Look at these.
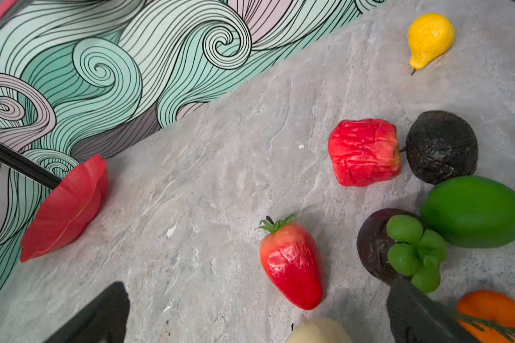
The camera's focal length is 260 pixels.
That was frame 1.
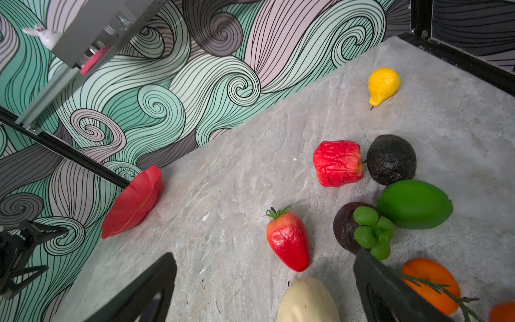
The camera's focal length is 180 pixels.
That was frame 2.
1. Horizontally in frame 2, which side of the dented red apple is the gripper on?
left
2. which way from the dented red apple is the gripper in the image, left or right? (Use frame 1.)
left
